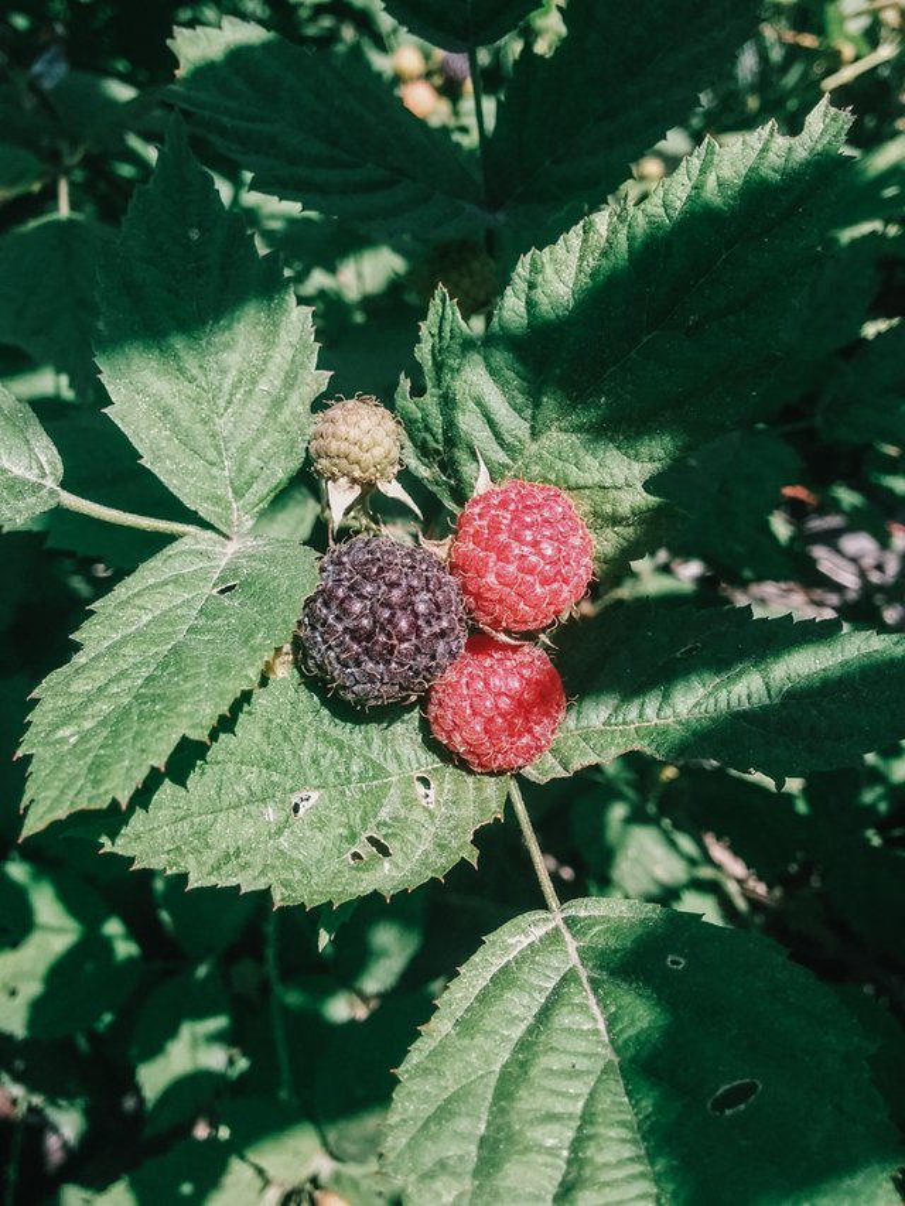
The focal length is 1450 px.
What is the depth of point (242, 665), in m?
0.11
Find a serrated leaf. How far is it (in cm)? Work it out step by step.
Position in the image: (631, 334)
Opposite edges: (444, 499), (847, 122)
Apparent size = √((847 - 444)² + (499 - 122)²) = 552 px
True size ≈ 4.6 cm
Distance from the camera = focal length · true size / apparent size = 1450 · 4.6 / 552 = 12.1 cm
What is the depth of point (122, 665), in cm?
11.0
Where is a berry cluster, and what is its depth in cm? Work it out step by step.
Position in the image: (431, 605)
Opposite edges: (330, 410), (539, 755)
Apparent size = √((539 - 330)² + (755 - 410)²) = 403 px
True size ≈ 3.3 cm
Distance from the camera = focal length · true size / apparent size = 1450 · 3.3 / 403 = 11.9 cm
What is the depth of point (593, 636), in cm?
13.0
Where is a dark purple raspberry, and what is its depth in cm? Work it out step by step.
Position in the image: (381, 621)
Opposite edges: (330, 685), (434, 556)
Apparent size = √((434 - 330)² + (685 - 556)²) = 166 px
True size ≈ 1.3 cm
Distance from the camera = focal length · true size / apparent size = 1450 · 1.3 / 166 = 11.4 cm
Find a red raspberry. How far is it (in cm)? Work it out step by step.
Position in the image: (521, 556)
Opposite edges: (512, 631), (529, 482)
Apparent size = √((529 - 512)² + (631 - 482)²) = 150 px
True size ≈ 1.2 cm
Distance from the camera = focal length · true size / apparent size = 1450 · 1.2 / 150 = 11.6 cm
